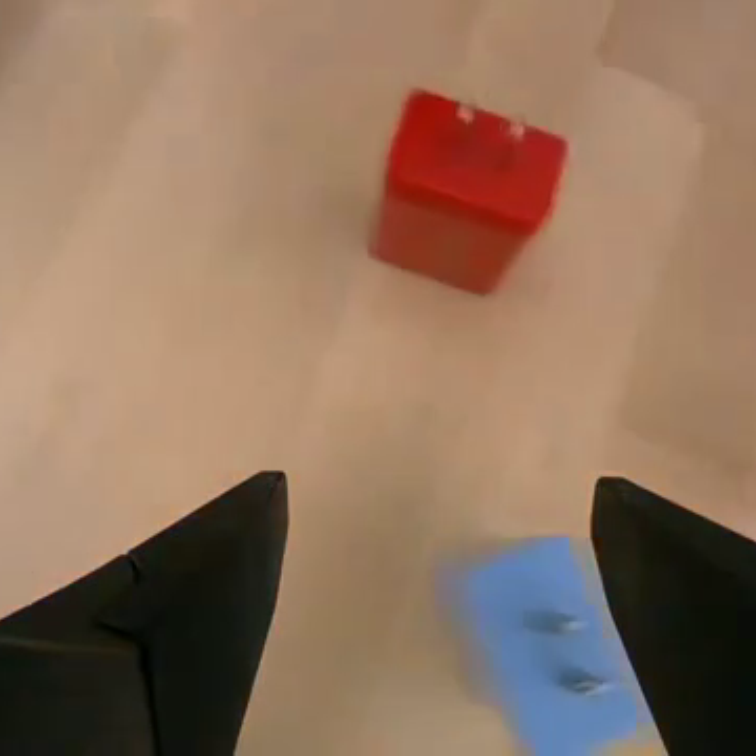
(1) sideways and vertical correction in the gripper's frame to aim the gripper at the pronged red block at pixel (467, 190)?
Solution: Right by 1.4 centimetres, then up by 4.3 centimetres.
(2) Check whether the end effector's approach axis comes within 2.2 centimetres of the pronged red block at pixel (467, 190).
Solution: No.
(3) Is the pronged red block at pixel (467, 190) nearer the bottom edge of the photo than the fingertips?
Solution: No.
